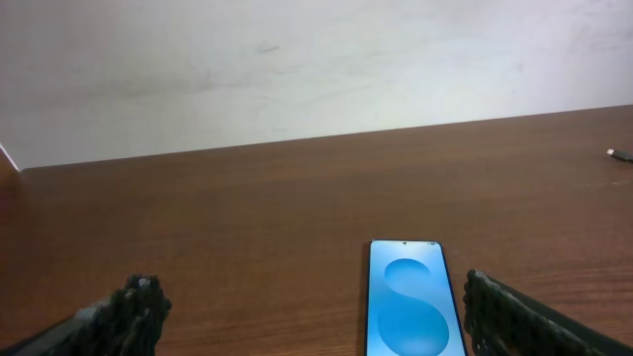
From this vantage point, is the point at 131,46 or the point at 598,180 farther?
the point at 131,46

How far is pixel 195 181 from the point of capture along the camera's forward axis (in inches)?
20.45

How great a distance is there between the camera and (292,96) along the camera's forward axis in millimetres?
581

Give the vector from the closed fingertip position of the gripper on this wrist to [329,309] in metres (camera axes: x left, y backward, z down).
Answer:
(-0.013, -0.195, 0.084)

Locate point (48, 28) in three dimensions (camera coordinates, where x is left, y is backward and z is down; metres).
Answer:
(0.425, -0.505, -0.239)

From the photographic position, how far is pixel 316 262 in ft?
1.12

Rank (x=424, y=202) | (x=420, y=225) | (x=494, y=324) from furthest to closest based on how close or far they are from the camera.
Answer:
1. (x=424, y=202)
2. (x=420, y=225)
3. (x=494, y=324)

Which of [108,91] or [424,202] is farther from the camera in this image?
[108,91]

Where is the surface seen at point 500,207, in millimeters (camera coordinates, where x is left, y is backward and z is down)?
(-226, -392, 35)

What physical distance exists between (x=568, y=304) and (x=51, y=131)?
796mm

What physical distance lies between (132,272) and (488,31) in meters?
0.64

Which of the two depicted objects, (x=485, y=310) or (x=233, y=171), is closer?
(x=485, y=310)

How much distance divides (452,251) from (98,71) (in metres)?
0.61

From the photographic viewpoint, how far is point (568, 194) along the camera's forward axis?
40.2cm

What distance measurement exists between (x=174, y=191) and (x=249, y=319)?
0.29 metres

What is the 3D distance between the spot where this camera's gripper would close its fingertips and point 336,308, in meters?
0.21

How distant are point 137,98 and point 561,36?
75.1 centimetres

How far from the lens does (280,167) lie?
0.53 metres

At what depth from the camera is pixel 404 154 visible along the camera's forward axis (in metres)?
0.54

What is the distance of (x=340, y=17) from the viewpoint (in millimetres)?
519

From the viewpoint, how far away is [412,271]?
0.31 m

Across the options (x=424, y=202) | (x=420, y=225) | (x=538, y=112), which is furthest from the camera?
(x=538, y=112)

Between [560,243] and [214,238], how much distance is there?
0.38m

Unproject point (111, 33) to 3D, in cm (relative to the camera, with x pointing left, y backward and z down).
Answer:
(33.1, -51.2, -23.5)

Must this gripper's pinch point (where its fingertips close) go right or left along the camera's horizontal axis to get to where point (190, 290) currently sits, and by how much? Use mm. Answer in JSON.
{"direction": "left", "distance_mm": 127}

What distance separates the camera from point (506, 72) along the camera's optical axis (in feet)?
1.91

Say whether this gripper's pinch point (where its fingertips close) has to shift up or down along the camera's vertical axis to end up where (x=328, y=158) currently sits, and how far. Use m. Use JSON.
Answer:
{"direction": "up", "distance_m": 0.068}
